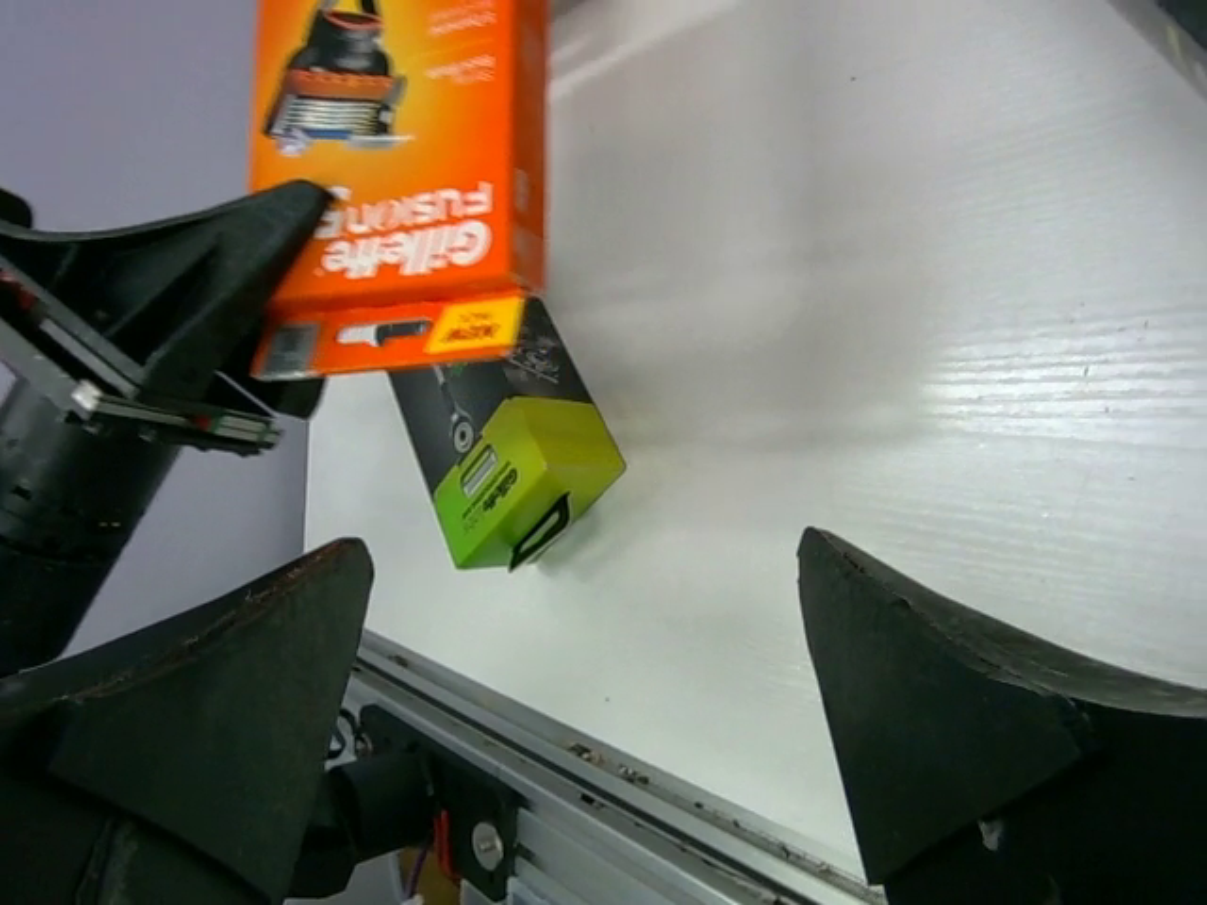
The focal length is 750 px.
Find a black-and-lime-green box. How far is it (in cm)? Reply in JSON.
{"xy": [517, 453], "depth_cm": 36.8}
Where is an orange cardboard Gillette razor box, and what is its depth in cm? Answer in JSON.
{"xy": [404, 104], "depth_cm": 23.9}
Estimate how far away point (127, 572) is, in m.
0.63
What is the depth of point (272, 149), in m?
0.25
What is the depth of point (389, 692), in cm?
55.2
